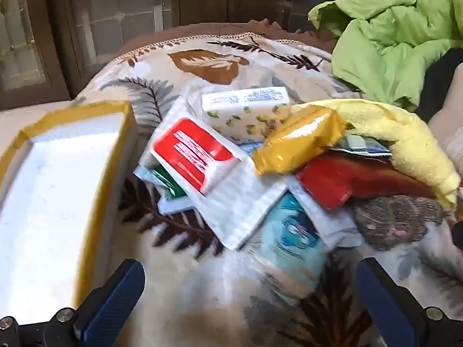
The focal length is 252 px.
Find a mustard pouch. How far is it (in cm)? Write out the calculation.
Pixel: (298, 143)
Opposite edges: (284, 122), (310, 160)
Size in pixels = √((310 − 284)² + (160 − 122)²) = 46 px
Real size ≈ 3.6 cm
Depth = focal length × real size / size in pixels = 252 × 3.6 / 46 = 19.7 cm
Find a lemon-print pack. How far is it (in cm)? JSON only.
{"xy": [245, 112], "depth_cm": 19.8}
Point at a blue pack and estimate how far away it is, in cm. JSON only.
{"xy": [292, 239], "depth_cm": 17.8}
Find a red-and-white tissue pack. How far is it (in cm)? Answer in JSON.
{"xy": [194, 155], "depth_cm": 19.0}
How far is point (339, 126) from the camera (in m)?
0.182
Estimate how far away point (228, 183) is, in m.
0.195
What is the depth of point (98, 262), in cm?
15.1
